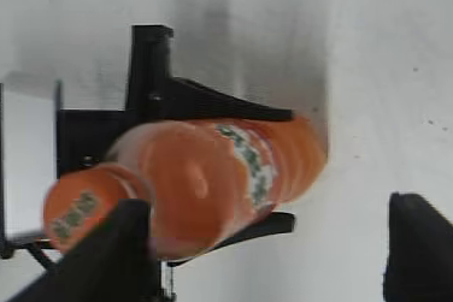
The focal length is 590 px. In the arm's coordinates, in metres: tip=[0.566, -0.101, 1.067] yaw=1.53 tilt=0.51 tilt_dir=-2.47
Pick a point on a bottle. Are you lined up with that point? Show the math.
Bottle: pixel (213, 178)
Going straight down, the gripper lands at: (409, 136)
Error right in the image ≈ -0.059 m
Error up in the image ≈ -0.004 m
Image right, in the arm's axes = (cos(yaw), sin(yaw)) = (cos(1.53), sin(1.53)) = (0.041, 0.999)
Image up, in the arm's axes = (-sin(yaw), cos(yaw)) = (-0.999, 0.041)
Move = error right × image right + error up × image up = -0.059 × (0.041, 0.999) + (-0.004) × (-0.999, 0.041) = (0.002, -0.059) m
Target = tip + move = (0.566, -0.101) + (0.002, -0.059) = (0.568, -0.160) m
Distance to move = √(0.002² + (-0.059)²) = 0.059 m
Lined up (within 0.02 m)? 0.059 ≥ 0.02, so no
